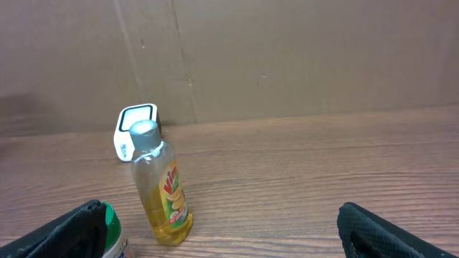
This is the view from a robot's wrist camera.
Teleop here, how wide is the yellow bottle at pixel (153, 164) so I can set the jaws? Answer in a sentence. A grasp on the yellow bottle at pixel (153, 164) requires a jaw opening of about 4.9 cm.
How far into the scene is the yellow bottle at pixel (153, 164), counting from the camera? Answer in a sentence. The yellow bottle at pixel (153, 164) lies at roughly 25.9 cm from the camera.
